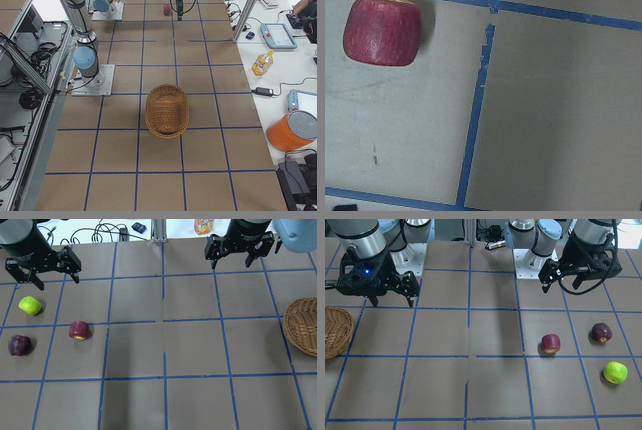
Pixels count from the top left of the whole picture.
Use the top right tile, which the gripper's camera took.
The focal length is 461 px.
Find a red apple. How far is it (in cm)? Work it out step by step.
Pixel: (383, 30)
Edges: (346, 25), (421, 35)
Span in the image = √((421 − 346)² + (35 − 25)²) = 76 px
True span ≈ 7.3 cm
Distance = focal length × true span / span in the image = 461 × 7.3 / 76 = 44.3 cm
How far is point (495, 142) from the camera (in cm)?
51.7
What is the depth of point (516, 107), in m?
0.51
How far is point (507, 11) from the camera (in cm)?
49.8
